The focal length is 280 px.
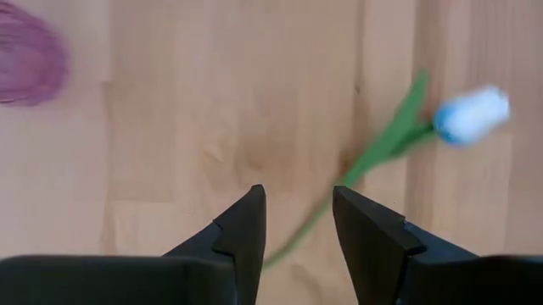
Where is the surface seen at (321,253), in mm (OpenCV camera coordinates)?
(40, 82, 229)

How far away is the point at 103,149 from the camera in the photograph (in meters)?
0.211

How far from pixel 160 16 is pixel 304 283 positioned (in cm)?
24.1

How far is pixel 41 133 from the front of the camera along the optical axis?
0.678 feet

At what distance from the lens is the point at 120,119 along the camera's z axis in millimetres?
210

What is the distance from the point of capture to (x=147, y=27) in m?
0.207

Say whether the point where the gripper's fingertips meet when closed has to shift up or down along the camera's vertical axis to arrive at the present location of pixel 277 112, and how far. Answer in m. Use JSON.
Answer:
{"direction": "up", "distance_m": 0.053}

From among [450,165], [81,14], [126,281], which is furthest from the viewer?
[450,165]

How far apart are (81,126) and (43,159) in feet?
0.126

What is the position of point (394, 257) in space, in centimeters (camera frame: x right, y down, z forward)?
(2.7, 2.3, 6.1)

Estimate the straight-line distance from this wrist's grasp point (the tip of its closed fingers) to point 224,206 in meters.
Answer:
0.123

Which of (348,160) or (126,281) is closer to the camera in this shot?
(126,281)

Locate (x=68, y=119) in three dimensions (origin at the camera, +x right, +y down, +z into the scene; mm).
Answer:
(-156, -27, 207)

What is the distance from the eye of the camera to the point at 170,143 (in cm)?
21.4

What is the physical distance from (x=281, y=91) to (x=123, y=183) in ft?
0.469

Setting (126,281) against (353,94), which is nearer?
(126,281)

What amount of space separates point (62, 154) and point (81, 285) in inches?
8.72

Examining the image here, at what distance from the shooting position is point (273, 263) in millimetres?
226

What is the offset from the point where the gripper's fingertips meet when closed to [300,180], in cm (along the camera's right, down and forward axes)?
(1.2, 0.2, 11.4)

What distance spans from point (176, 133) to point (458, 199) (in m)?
0.243

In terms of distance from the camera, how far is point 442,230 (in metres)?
0.236

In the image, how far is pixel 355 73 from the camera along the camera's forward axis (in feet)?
0.724

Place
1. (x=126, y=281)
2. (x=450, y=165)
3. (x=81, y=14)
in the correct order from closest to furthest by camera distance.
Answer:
(x=126, y=281) < (x=81, y=14) < (x=450, y=165)

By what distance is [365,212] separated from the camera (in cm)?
7.9

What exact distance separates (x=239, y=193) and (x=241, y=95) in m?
0.078

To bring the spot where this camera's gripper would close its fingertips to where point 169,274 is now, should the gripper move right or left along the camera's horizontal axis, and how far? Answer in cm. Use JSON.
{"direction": "left", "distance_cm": 2.3}

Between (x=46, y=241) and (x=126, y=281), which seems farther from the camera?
(x=46, y=241)
